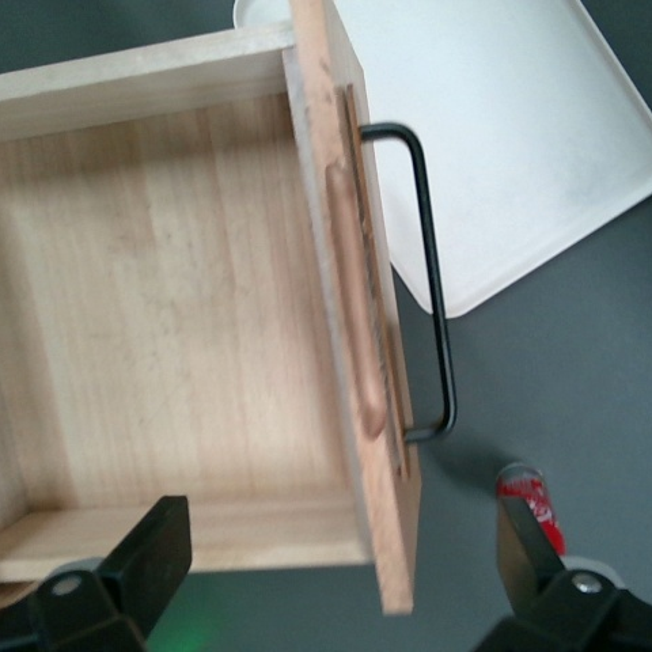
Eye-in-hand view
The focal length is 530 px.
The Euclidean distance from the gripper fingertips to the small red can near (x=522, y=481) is 0.402 metres.
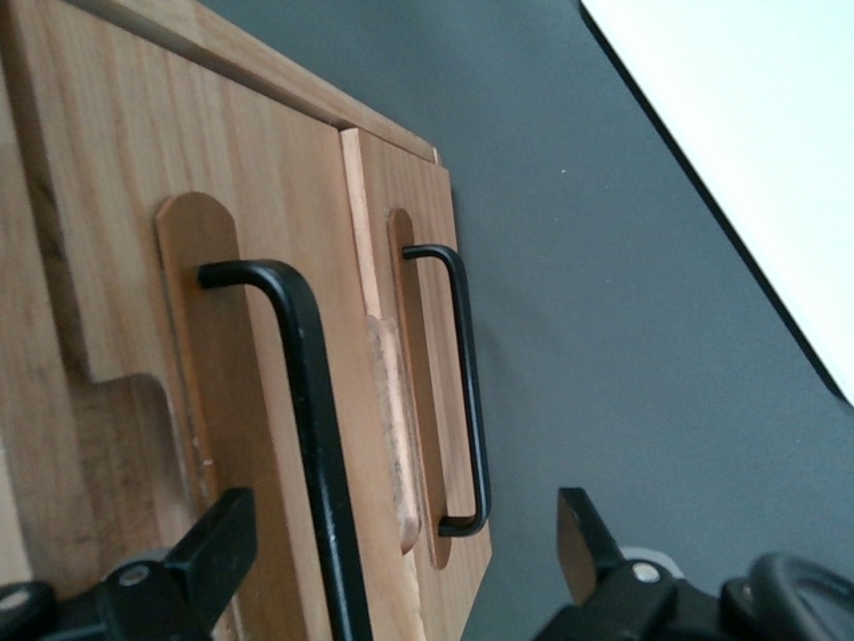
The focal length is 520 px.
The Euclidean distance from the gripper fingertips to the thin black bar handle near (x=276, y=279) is 0.074 metres.
